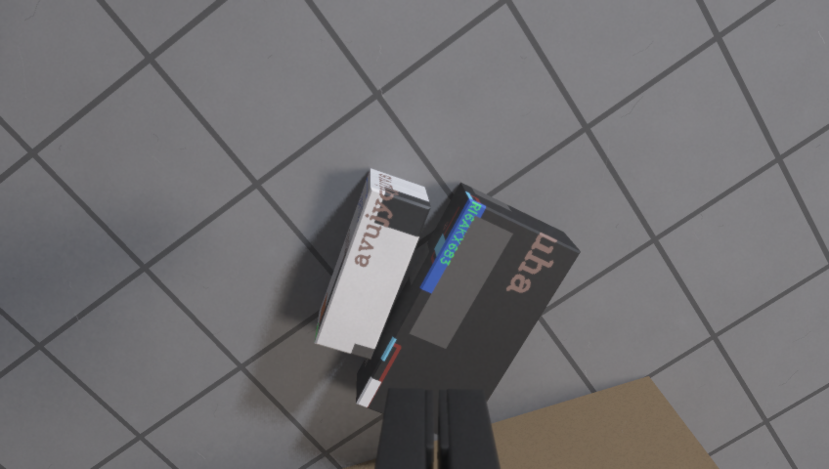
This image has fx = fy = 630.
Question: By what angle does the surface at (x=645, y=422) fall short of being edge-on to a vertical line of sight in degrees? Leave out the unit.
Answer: 0

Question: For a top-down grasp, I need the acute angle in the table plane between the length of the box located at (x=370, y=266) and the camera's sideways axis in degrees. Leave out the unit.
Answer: 69

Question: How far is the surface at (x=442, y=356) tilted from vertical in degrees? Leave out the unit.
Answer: 90

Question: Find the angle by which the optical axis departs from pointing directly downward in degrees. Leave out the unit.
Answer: 20

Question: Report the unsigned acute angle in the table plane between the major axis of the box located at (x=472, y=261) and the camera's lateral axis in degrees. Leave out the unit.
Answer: 63

